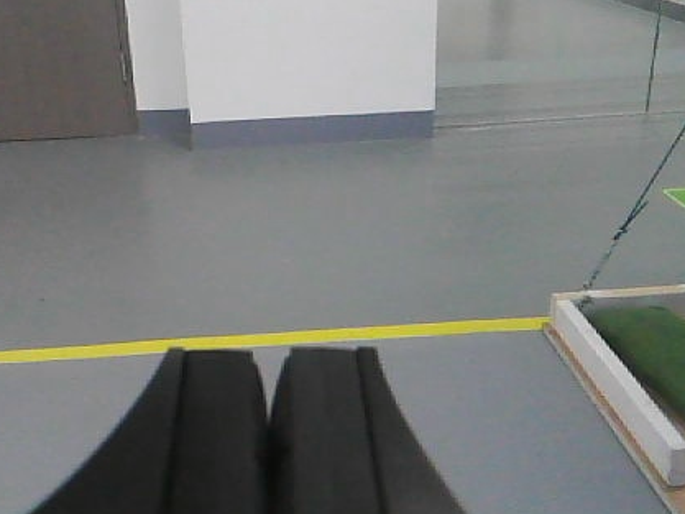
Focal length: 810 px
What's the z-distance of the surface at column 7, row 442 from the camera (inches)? About 60.3 inches from the camera.
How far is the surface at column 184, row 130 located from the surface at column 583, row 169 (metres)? approx 1.560 metres
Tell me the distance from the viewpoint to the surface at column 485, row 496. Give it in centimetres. Depth: 140.7 centimetres.
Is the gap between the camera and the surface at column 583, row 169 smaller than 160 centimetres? no
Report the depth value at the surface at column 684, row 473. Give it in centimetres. Around 139.6 centimetres.
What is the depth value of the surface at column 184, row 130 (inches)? 129.6 inches.
